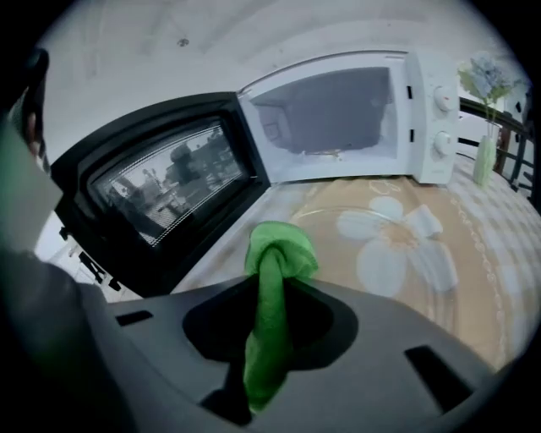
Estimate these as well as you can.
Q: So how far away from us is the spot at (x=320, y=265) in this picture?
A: About 0.143 metres.
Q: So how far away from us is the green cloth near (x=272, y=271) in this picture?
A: About 0.096 metres.
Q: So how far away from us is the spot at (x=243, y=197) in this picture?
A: About 0.269 metres.
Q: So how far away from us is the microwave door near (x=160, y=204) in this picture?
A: About 0.155 metres.
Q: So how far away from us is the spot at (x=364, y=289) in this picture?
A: About 0.102 metres.
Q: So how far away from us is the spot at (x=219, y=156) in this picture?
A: About 0.227 metres.
